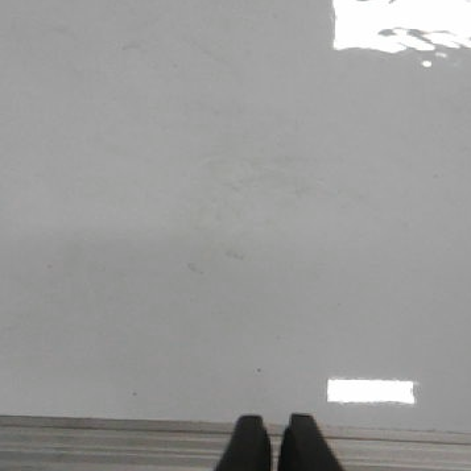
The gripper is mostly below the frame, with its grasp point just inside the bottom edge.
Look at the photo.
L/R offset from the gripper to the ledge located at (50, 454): Left by 2 in.
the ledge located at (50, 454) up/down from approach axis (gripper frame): Down by 1 in.
